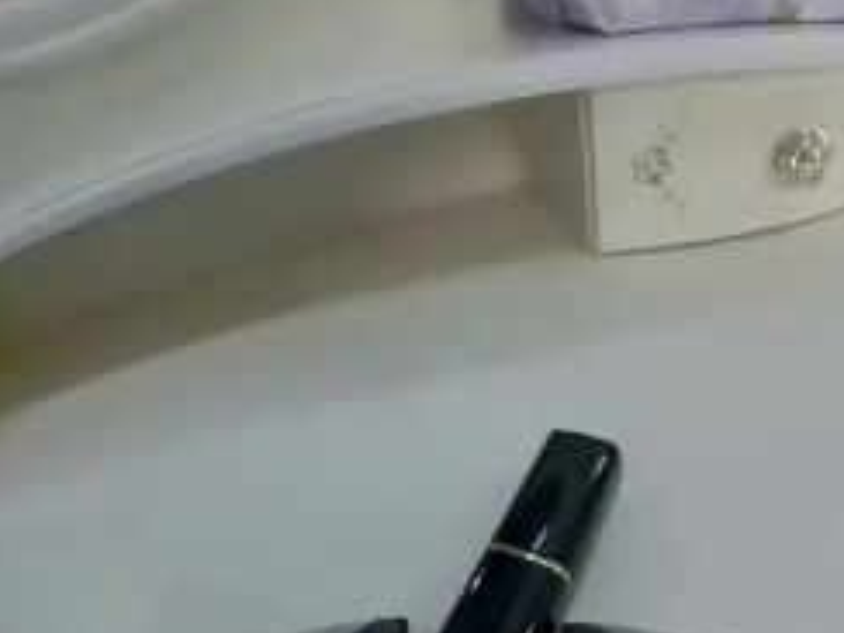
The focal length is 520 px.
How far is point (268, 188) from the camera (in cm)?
26.3
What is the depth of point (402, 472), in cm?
15.5
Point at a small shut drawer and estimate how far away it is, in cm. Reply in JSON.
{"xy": [717, 171], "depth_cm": 19.6}
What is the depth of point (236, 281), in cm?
26.3
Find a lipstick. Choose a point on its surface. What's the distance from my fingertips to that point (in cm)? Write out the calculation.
Where the fingertips would meet: at (461, 613), depth ~ 10.7 cm
Lipstick: at (517, 572), depth ~ 11.8 cm
Forward = object depth - fingertip depth = 11.8 - 10.7 = 1.1 cm
Right of the fingertips ~ 1.2 cm
Down from the fingertips ~ -0.5 cm
Total distance = sqrt(forward**2 + right**2 + down**2) = sqrt(1.1**2 + 1.2**2 + (-0.5)**2) = 1.7 cm
